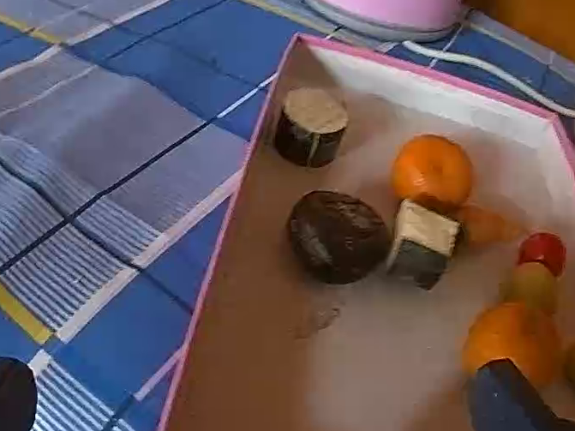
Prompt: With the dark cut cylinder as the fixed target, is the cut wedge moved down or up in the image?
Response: up

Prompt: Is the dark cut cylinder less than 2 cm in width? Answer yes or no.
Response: no

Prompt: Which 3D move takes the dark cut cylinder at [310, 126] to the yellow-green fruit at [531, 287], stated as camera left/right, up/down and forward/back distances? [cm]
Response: 9.6 cm right, 7.5 cm down and 4.5 cm back

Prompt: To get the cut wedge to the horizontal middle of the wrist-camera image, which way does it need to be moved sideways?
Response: left

